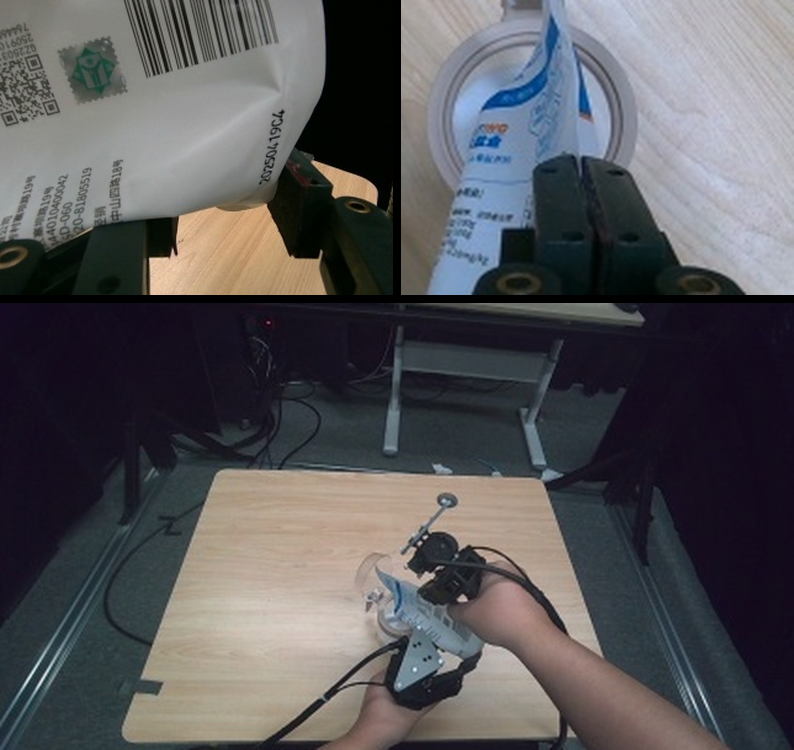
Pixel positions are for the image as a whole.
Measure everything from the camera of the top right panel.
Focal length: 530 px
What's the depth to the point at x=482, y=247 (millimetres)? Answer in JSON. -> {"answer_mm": 138}
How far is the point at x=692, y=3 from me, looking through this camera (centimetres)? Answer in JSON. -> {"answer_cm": 31.6}
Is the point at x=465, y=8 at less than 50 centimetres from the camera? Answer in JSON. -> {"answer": true}
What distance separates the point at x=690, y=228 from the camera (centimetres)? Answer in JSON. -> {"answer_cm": 30.3}
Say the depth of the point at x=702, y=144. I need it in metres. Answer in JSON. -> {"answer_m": 0.309}
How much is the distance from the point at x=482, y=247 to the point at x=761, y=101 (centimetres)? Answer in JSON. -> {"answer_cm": 22.4}
